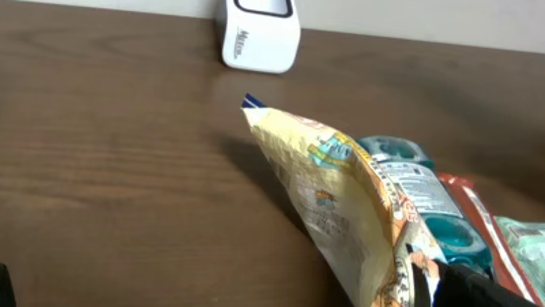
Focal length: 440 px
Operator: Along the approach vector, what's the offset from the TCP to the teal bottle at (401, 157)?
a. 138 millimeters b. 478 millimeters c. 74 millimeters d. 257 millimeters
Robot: d
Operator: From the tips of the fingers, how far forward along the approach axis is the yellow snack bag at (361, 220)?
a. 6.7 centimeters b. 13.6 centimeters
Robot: b
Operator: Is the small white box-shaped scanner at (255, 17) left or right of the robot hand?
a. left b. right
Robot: b
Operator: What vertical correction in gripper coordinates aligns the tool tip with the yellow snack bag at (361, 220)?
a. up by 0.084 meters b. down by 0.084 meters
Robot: b
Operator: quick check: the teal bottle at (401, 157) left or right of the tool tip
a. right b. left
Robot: a
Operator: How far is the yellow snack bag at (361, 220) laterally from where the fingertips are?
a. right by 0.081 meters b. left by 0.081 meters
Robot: a
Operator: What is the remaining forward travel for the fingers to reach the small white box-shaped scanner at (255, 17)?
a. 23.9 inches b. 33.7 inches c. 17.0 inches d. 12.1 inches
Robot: c
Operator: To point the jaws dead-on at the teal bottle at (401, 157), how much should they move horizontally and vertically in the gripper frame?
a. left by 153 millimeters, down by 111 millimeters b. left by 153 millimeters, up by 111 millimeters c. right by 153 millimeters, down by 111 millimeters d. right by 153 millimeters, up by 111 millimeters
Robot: c
